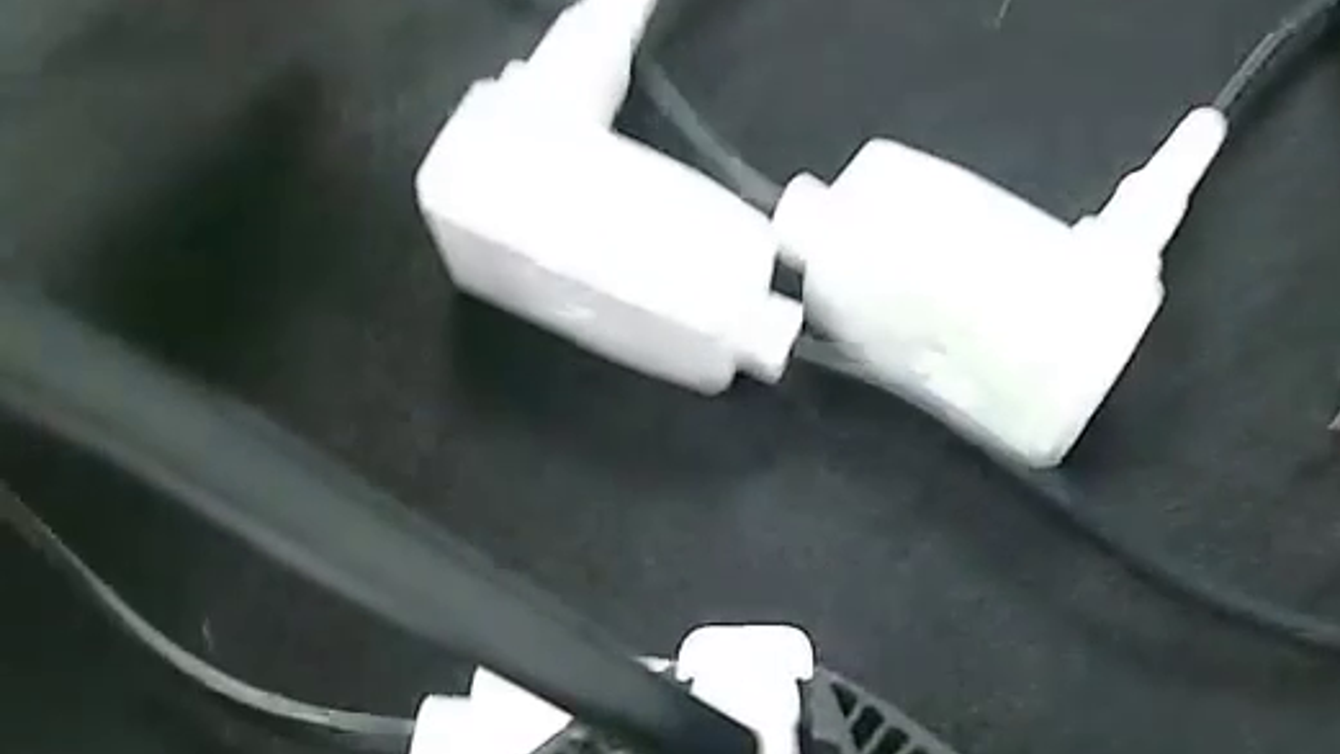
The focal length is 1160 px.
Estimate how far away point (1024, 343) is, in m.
0.16
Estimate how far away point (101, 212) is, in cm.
18.8
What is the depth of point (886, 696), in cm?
17.3
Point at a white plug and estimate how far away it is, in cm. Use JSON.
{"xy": [986, 310], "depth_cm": 16.4}
